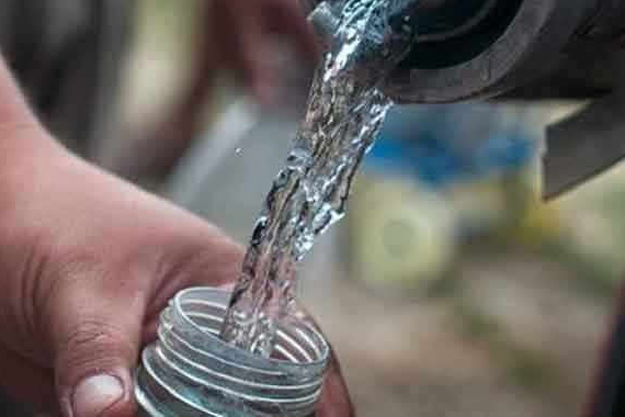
- depth of the glass bottle at [225, 365]
Answer in cm.
- 79.0 cm.
